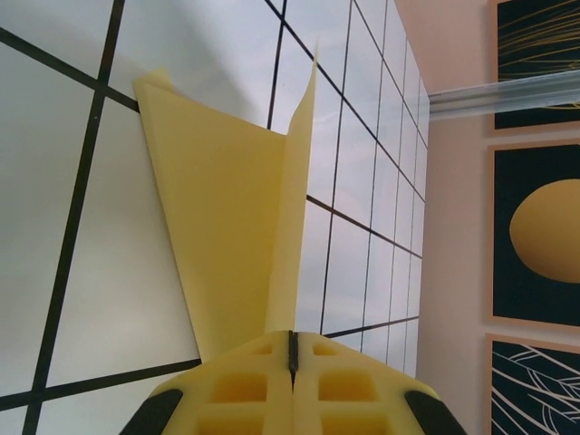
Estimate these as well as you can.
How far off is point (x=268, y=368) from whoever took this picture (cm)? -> 7.2 centimetres
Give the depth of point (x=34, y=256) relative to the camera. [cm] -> 10.6 centimetres
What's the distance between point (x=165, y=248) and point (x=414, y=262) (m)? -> 0.497 metres
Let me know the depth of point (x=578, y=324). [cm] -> 56.4 centimetres
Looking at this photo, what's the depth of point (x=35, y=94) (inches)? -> 4.1 inches
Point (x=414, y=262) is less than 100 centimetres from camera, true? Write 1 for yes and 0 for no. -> 1
